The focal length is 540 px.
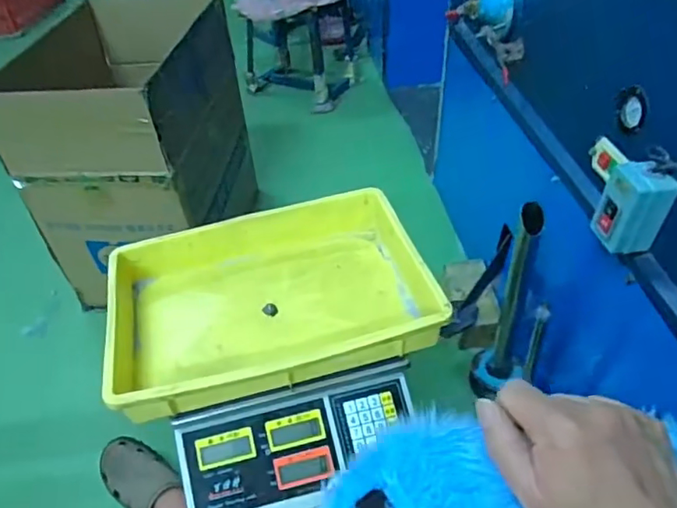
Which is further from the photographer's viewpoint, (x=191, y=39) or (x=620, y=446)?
(x=191, y=39)

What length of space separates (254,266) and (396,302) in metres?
0.189

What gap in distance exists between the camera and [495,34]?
3.337 ft

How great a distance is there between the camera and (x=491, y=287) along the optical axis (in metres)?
1.245

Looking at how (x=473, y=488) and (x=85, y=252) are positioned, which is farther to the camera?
(x=85, y=252)

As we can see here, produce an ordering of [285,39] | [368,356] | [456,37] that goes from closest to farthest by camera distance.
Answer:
[368,356], [456,37], [285,39]

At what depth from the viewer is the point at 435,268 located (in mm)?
1449

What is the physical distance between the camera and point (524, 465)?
1.073 ft

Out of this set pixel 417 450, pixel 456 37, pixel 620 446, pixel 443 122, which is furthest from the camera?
pixel 443 122

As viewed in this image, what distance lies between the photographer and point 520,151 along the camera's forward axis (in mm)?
1236

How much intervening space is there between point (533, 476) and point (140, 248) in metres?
0.527

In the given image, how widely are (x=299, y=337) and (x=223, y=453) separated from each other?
15.1 cm

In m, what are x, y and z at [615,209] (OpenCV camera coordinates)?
(0.336, -0.054, 0.681)

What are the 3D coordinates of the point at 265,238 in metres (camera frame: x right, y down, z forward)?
(-0.098, -0.021, 0.710)

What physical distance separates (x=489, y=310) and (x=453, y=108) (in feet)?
1.832

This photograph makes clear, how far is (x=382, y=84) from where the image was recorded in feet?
7.180

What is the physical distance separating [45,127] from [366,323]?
33.92 inches

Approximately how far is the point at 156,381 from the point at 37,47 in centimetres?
99.5

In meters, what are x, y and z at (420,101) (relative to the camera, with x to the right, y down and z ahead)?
(0.309, -0.581, 2.082)

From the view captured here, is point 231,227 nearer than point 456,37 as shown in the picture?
Yes

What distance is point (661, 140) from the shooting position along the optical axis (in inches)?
26.18

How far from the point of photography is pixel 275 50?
223.0cm

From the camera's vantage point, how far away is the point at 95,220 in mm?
1158
